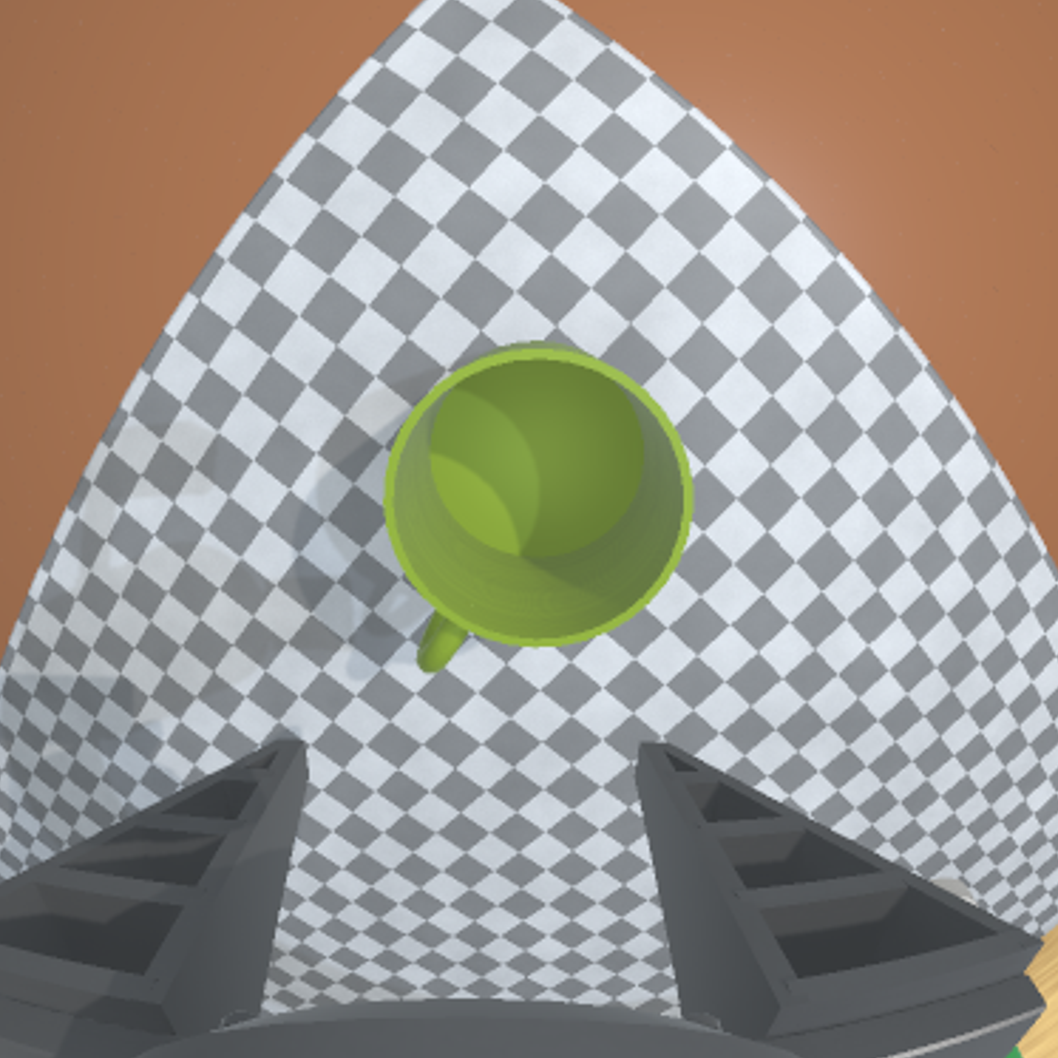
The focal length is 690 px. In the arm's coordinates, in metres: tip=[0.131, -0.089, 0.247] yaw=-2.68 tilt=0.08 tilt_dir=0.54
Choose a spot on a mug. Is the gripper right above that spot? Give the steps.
Mug: at (534, 500)
Where the gripper would land: (508, 496)
Offset right in the image ~ 0.011 m
Offset up in the image ~ -0.001 m
Image right, in the arm's axes = (cos(yaw), sin(yaw)) = (cos(-2.68), sin(-2.68)) = (-0.895, -0.445)
Image up, in the arm's axes = (-sin(yaw), cos(yaw)) = (0.445, -0.895)
Move = offset right * image right + offset up * image up = 0.011 * (-0.895, -0.445) + (-0.001) * (0.445, -0.895) = (-0.010, -0.004) m
Target = tip + move = (0.131, -0.089) + (-0.010, -0.004) = (0.121, -0.093) m
Distance to move = sqrt((-0.010)**2 + (-0.004)**2) = 0.011 m
Lined up (within 0.02 m)? 0.011 < 0.02, so yes
